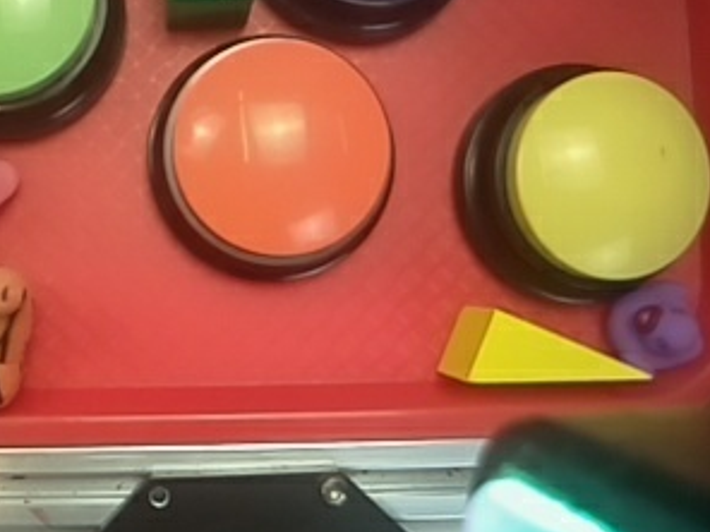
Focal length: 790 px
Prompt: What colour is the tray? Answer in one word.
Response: Red

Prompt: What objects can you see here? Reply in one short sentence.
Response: There are several round buttons, a yellow wedge-shaped block, a purple toy, part of a green block and part of an orange-brown toy in a red tray.

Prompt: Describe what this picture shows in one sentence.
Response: A red tray by a metal rail holds large round push buttons and a few small toys and blocks, with part of a dark, glowing device at the bottom right.

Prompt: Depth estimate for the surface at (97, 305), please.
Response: 26.9 cm.

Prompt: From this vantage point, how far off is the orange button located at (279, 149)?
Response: 25.5 cm.

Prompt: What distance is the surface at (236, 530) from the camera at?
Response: 26.4 cm.

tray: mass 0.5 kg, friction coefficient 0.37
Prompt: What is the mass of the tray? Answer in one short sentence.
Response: The tray's mass is 0.5 kg.

